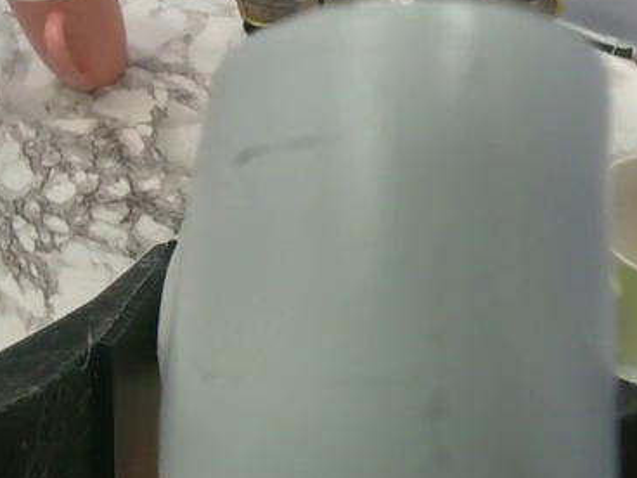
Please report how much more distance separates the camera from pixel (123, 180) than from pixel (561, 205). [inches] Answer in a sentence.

Along the viewing axis, pixel (123, 180) lies beyond pixel (561, 205) by 16.7 in.

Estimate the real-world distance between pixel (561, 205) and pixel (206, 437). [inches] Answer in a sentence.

From pixel (561, 205) to pixel (206, 437) it is 2.1 in.

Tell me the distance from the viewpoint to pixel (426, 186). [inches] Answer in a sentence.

The range from the camera to pixel (426, 186) is 3.2 in.

